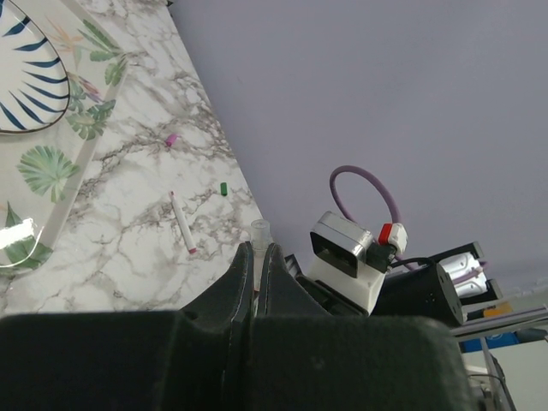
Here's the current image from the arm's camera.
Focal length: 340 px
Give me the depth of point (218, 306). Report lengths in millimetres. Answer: 80 millimetres
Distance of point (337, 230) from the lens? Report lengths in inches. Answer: 9.6 inches
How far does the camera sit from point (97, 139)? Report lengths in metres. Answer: 0.459 metres
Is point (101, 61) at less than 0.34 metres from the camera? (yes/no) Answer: No
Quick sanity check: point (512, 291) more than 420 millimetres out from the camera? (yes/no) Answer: Yes
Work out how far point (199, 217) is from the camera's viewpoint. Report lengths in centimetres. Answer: 63.2 centimetres
